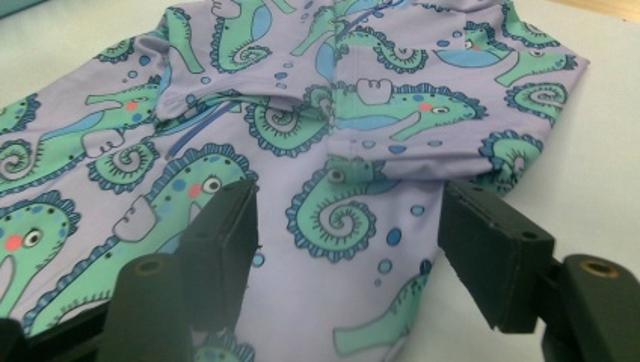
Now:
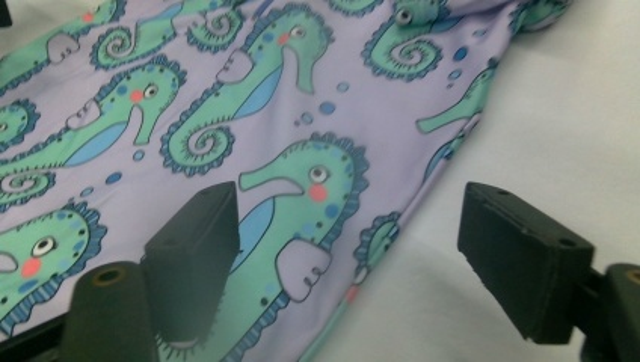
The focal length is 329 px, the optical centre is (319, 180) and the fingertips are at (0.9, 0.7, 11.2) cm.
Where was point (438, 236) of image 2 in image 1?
out of view
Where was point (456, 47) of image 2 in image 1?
[391, 224]
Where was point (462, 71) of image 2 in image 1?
[393, 264]
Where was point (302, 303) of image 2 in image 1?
out of view
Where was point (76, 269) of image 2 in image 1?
out of view
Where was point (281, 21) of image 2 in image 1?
[196, 166]
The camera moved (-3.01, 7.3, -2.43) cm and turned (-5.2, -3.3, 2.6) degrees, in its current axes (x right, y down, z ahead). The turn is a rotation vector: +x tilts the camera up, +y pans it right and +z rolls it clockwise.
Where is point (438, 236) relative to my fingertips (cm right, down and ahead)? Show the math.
Same point in image 1: out of view, so can't triangulate
Estimated depth: about 12.8 cm
Right of the camera = (x - centre x) * depth / focal length = (438 - 319) * 12.8 / 329 = 4.6 cm
Down from the camera = (y - centre y) * depth / focal length = (236 - 180) * 12.8 / 329 = 2.2 cm
Offset = (right, down, depth) - fingertips = (4.6, 2.2, 12.8) - (0.9, 0.7, 11.2) = (3.7, 1.5, 1.6) cm
Would the fingertips close on that exact spot? no
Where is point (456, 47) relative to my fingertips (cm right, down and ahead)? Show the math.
Same point in image 1: (391, 224)
Lens distortion: small
Corrected for the turn = (391, 224) rotated by (5.2, 3.3, -2.6) degrees = (412, 191)
Disparity in y = 191 - 47 = 144 px
Pixels from centre = 191 - 180 = 11 px
Depth = (focal length * move down - pixels from centre * move ahead) / disparity = (329 * 7.3 - 11 * (-2.43)) / 144 = (2401.7 - (-26.73)) / 144 = 2428.43 / 144 = 16.9 cm
Right of the camera = (x - centre x) * depth / focal length = (456 - 319) * 16.9 / 329 = 7.0 cm
Down from the camera = (y - centre y) * depth / focal length = (47 - 180) * 16.9 / 329 = -6.8 cm
Offset = (right, down, depth) - fingertips = (7.0, -6.8, 16.9) - (0.9, 0.7, 11.2) = (6.1, -7.5, 5.7) cm
Would the fingertips close on that exact spot? no
